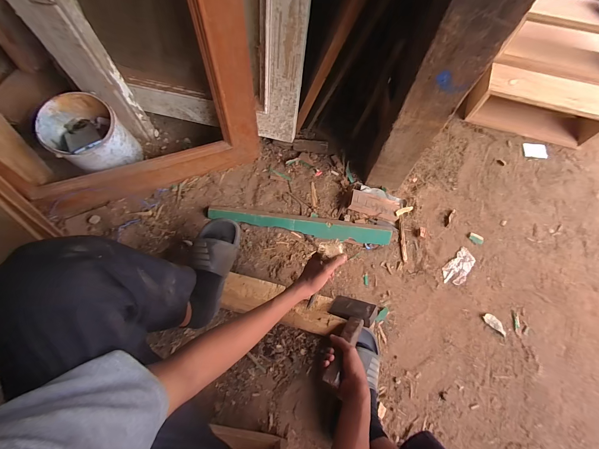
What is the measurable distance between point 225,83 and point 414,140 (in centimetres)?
48.5

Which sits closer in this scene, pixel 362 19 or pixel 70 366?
pixel 70 366

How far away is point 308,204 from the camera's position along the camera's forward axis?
87.6 cm

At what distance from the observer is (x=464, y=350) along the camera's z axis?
729 mm

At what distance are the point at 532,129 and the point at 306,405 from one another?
122.9cm

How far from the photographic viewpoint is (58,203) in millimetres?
750

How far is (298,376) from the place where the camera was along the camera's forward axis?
68.7 cm

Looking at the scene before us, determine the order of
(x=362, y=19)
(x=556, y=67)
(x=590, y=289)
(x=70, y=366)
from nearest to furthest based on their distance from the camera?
1. (x=70, y=366)
2. (x=362, y=19)
3. (x=590, y=289)
4. (x=556, y=67)

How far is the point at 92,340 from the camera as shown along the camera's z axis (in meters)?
0.283

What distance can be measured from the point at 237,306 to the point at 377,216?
50.9 cm

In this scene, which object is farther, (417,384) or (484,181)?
(484,181)

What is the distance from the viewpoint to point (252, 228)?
83.0 cm

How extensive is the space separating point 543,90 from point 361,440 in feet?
3.830

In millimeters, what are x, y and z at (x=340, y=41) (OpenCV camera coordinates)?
(99, -442, 651)

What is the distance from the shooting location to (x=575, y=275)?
2.694 ft

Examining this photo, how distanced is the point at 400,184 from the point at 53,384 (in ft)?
2.851

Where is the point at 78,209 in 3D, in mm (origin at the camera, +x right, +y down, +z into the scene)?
(-647, -44, 789)

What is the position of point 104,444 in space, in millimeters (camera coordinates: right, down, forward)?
(-164, 185, 226)

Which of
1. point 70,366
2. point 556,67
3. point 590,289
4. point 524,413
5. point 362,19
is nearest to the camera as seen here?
point 70,366

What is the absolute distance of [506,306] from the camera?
2.535 ft

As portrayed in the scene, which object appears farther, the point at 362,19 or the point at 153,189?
the point at 153,189

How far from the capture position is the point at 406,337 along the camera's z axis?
0.737 meters

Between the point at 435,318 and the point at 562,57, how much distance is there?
3.133 ft
